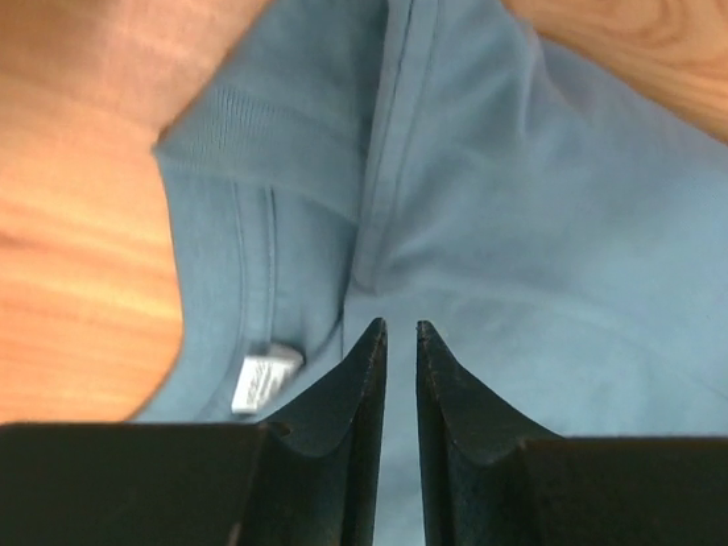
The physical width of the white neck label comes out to 0.7 inches.
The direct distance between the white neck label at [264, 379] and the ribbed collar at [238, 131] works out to 3.4 inches.
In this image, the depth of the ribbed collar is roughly 5.2 inches.
